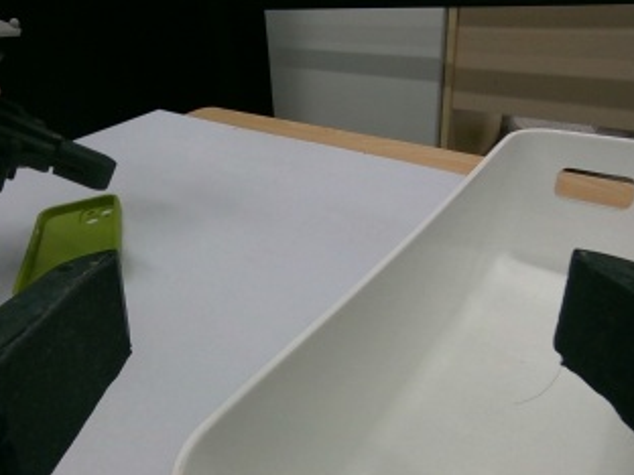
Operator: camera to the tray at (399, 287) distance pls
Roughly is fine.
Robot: Roughly 0.19 m.
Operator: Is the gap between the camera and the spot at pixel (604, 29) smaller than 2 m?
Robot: Yes.
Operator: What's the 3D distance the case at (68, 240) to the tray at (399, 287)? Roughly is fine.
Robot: Roughly 0.33 m.
